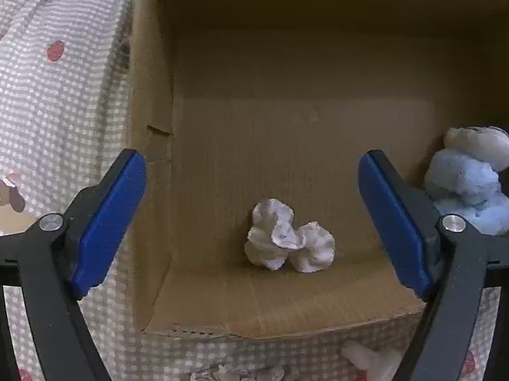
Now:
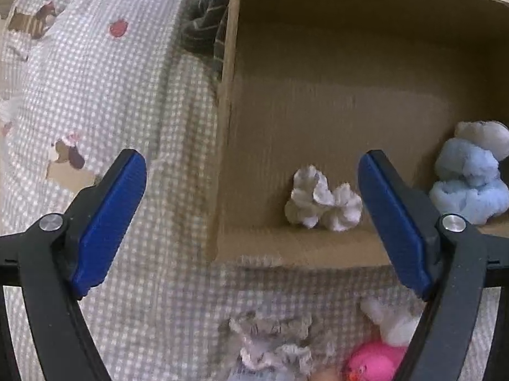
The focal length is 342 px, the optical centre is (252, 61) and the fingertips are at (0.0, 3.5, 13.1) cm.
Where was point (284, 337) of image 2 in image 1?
out of view
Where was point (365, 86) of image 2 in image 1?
[332, 96]
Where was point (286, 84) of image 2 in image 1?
[233, 102]
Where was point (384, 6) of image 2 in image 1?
[345, 1]
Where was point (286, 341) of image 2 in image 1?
out of view
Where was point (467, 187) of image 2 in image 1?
[463, 207]
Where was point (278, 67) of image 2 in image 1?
[226, 83]
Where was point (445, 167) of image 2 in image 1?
[436, 184]
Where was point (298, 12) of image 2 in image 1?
[241, 16]
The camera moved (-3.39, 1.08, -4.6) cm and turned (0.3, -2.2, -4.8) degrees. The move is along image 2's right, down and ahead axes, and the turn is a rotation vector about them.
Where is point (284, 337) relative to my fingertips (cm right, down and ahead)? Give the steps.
Match in image 1: out of view, so can't triangulate
Depth ≈ 19.0 cm
Right of the camera ≈ 2.4 cm
Down from the camera ≈ 20.4 cm
Offset = (right, down, depth) - fingertips = (2.4, 20.4, 19.0) - (0.0, 3.5, 13.1) = (2.4, 16.9, 5.9) cm
Between the fingers? no
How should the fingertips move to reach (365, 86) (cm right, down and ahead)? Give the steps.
Match in image 1: (332, 96)
Lens distortion: too large to triangulate
Depth ≈ 29.3 cm
Right of the camera ≈ 10.2 cm
Down from the camera ≈ 2.2 cm
Offset = (right, down, depth) - fingertips = (10.2, 2.2, 29.3) - (0.0, 3.5, 13.1) = (10.2, -1.3, 16.2) cm
Between the fingers? no
